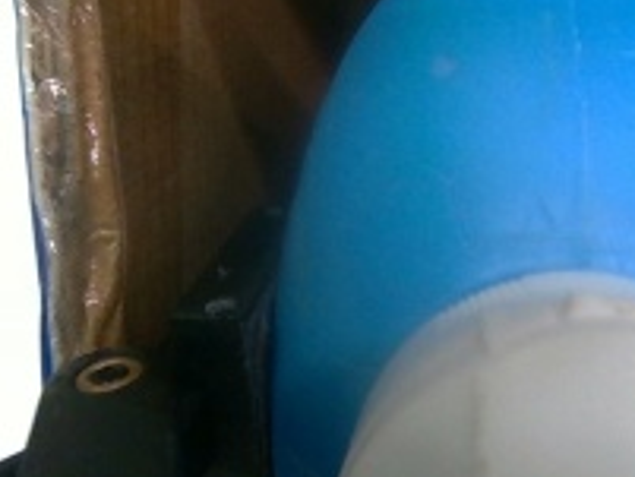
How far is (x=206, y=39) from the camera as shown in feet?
0.33

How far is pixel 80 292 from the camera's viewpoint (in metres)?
0.07

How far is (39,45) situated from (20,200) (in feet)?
0.68

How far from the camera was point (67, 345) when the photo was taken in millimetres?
68

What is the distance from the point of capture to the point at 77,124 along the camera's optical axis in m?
0.07

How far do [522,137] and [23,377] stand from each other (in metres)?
0.25

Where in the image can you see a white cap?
[611,446]

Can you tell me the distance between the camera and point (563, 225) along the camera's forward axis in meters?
0.06

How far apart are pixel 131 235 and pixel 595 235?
0.156ft

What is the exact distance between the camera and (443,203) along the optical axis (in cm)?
6.7

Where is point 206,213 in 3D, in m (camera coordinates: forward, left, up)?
(0.091, 0.013, 0.003)

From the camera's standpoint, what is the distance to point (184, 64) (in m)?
0.09

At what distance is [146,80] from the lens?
0.08 meters

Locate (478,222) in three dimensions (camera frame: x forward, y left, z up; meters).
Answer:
(0.066, -0.016, 0.002)

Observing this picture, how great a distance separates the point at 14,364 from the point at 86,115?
227 mm

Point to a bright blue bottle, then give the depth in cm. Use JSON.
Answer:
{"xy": [548, 181], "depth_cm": 6.5}
